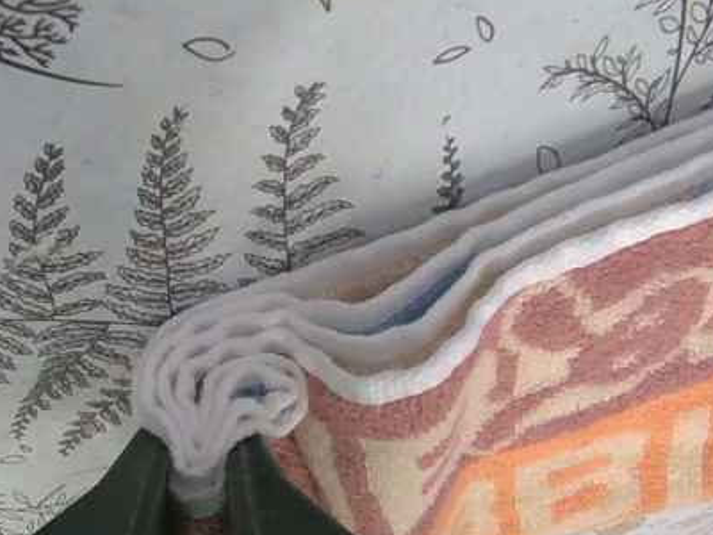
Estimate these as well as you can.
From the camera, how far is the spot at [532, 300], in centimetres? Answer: 14.6 cm
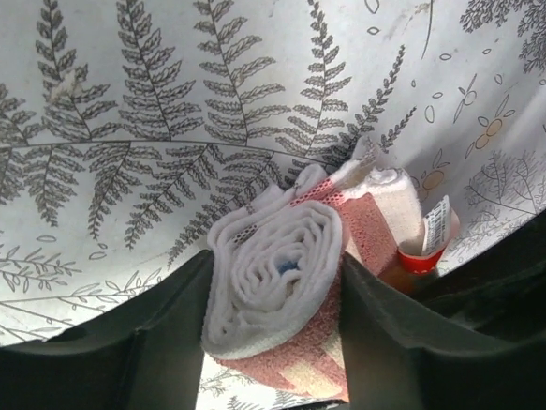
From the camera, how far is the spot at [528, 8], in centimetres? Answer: 14.9 cm
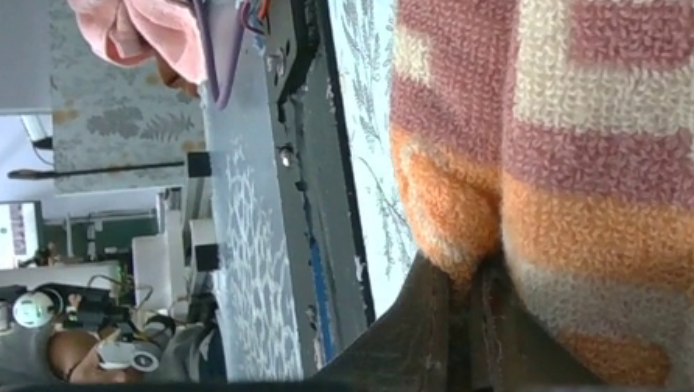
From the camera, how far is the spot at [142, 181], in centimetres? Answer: 236.2 cm
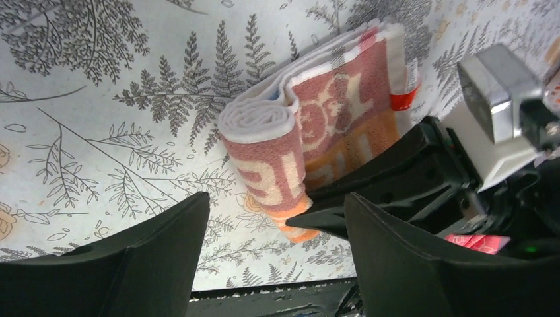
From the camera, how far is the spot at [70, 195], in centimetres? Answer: 16.0 cm
